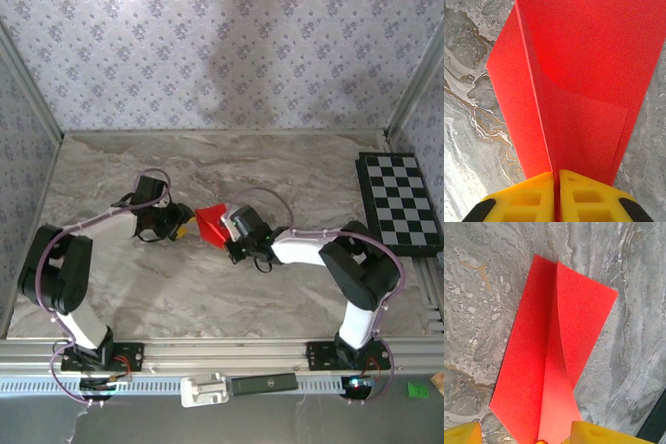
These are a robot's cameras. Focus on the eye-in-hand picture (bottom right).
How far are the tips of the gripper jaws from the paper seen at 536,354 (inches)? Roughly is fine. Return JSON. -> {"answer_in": 3}
